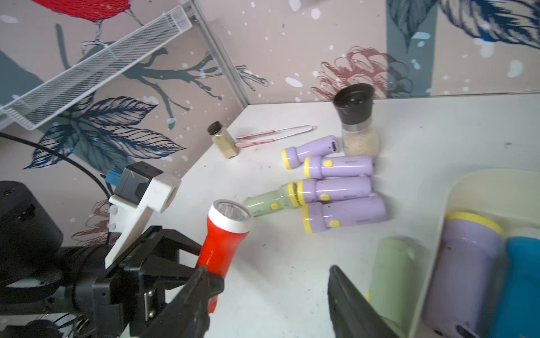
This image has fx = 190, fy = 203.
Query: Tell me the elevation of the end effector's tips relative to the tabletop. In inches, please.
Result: Approx. 8.4 inches.
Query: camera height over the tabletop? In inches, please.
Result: Approx. 12.1 inches.
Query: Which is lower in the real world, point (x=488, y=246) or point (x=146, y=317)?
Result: Point (x=488, y=246).
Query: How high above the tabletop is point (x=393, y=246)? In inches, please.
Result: Approx. 1.3 inches.
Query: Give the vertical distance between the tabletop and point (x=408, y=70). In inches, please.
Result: Approx. 1.5 inches.
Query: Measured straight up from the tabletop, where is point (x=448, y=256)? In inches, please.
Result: Approx. 1.4 inches.
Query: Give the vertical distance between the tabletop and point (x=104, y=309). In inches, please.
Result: Approx. 7.6 inches.
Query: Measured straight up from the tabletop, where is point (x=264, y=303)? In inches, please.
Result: Approx. 0.0 inches.
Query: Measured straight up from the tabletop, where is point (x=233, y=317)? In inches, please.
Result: Approx. 0.0 inches.
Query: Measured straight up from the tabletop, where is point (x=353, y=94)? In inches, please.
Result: Approx. 4.8 inches.
